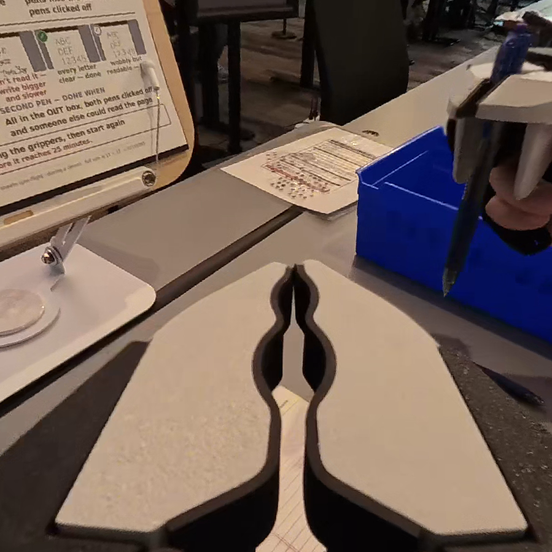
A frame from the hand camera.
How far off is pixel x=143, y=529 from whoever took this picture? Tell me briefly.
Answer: The depth of pixel x=143, y=529 is 6.3 cm.
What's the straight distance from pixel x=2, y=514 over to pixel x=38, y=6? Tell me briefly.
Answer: A string stretched from pixel x=2, y=514 to pixel x=38, y=6 would measure 36.5 cm.
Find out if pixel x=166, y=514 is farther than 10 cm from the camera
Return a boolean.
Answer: false
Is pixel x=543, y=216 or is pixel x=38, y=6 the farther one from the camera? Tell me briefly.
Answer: Measured from the camera, the farther of pixel x=543, y=216 and pixel x=38, y=6 is pixel x=38, y=6.
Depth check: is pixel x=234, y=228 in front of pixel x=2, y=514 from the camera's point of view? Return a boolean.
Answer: false
